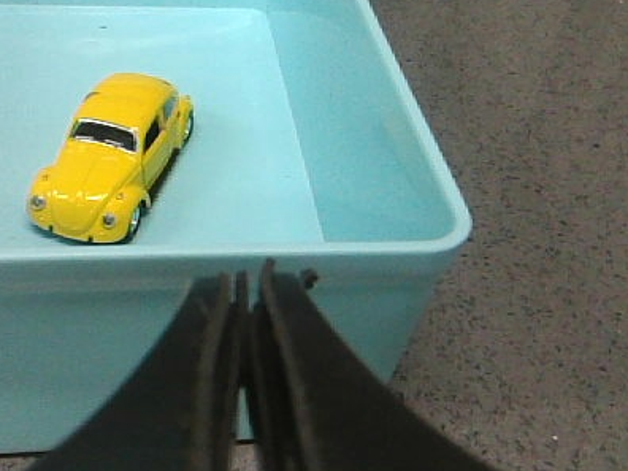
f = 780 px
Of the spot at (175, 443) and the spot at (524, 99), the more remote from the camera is the spot at (524, 99).
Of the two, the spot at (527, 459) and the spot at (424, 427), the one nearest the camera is the spot at (424, 427).
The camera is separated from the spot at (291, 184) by three hundred sixty-nine millimetres.
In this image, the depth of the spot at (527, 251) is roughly three hundred fifty-eight millimetres.
